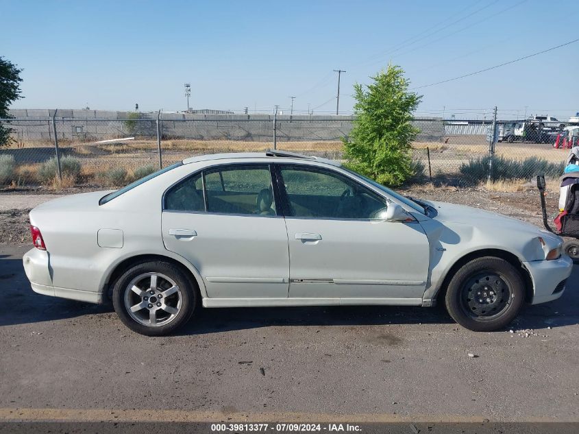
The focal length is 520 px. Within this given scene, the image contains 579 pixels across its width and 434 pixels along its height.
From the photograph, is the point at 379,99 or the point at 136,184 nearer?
the point at 136,184

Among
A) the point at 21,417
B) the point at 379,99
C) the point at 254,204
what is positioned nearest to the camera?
the point at 21,417

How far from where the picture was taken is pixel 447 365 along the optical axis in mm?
4258

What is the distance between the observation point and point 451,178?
15547 millimetres

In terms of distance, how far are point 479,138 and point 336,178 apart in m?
54.7

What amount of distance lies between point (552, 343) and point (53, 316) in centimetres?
476

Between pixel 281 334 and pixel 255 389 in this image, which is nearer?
pixel 255 389

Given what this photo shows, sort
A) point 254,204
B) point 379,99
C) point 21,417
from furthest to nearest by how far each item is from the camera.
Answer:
point 379,99 > point 254,204 > point 21,417

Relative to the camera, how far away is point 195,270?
457cm

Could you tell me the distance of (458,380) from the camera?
13.1 ft

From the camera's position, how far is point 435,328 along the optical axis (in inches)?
197

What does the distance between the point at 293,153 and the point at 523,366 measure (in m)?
2.81

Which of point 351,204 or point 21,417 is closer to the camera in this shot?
point 21,417

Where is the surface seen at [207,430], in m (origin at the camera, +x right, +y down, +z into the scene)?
(-0.53, 1.36, 3.33)

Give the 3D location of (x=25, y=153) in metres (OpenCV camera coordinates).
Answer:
(-13.54, -3.27, 26.66)

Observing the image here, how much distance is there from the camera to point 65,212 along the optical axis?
4.67 meters

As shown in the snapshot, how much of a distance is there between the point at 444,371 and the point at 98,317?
3.29 m

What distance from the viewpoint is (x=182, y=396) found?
12.2ft

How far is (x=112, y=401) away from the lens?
3.63 meters

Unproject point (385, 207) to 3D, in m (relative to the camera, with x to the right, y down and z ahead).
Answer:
(0.87, -0.09, 4.73)

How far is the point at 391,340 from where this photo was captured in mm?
4723

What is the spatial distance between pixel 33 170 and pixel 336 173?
12703mm

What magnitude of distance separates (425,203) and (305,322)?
1.78m
